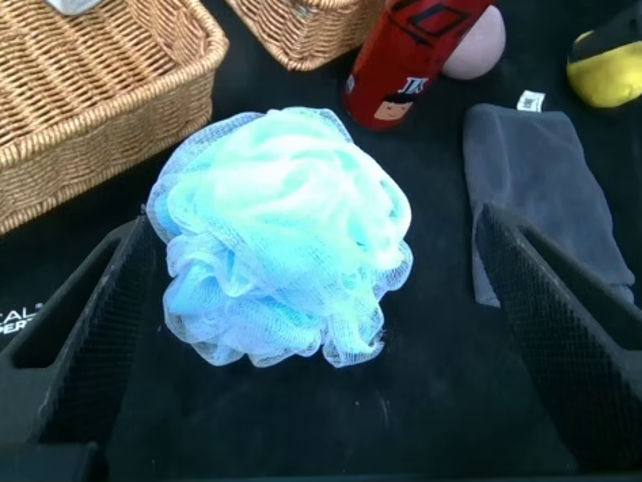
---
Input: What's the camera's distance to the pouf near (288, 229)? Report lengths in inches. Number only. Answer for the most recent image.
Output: 7.6
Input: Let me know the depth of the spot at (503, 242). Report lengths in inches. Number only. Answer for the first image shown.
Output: 4.6
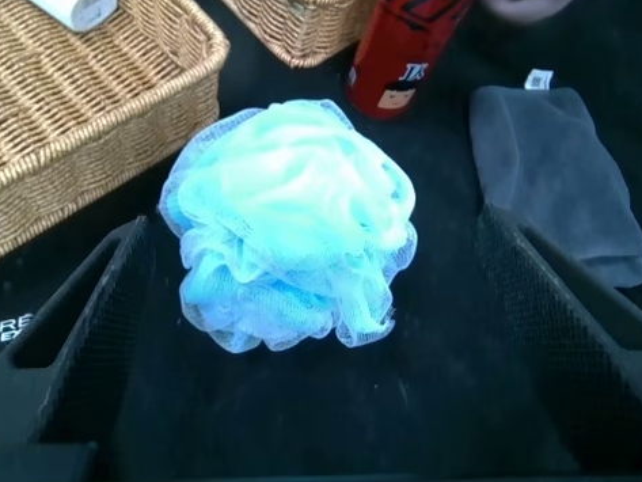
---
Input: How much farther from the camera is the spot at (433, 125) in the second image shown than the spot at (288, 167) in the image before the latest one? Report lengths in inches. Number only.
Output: 6.9
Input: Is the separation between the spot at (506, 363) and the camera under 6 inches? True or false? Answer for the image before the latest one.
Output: False
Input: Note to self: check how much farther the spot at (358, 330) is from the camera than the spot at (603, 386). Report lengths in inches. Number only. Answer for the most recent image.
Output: 5.6
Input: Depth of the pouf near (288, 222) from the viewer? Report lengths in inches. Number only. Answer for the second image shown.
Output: 8.0
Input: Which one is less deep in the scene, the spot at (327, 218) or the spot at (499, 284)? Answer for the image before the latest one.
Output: spot at (499, 284)
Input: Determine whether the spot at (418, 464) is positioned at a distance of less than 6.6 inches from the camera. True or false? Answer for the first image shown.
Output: False
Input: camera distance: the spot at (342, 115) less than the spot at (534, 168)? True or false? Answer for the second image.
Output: True
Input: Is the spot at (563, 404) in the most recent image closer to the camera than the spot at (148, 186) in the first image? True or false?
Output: True
